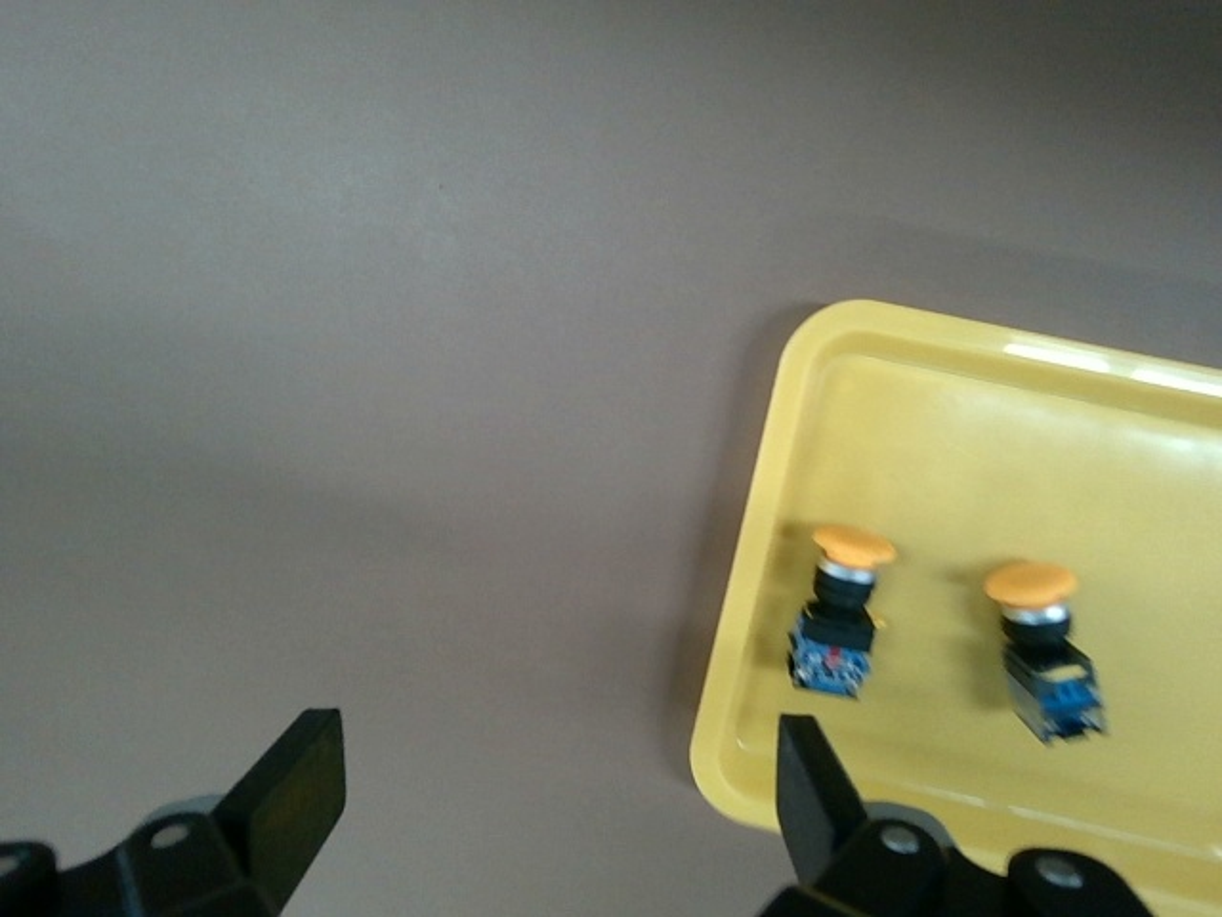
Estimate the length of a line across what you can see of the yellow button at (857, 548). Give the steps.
Real size ≈ 3.7 cm
Edge pixels: (814, 537), (892, 558)
Apparent size = sqrt((892 - 814)^2 + (558 - 537)^2) = 81 px
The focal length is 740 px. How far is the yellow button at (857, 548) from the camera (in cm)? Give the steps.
Distance from the camera = focal length * real size / apparent size = 740 * 3.7 / 81 = 33.8 cm
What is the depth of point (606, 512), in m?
0.38
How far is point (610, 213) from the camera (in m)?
0.36
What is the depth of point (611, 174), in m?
0.36
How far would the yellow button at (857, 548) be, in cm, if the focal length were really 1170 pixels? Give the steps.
Distance from the camera = focal length * real size / apparent size = 1170 * 3.7 / 81 = 53.4 cm
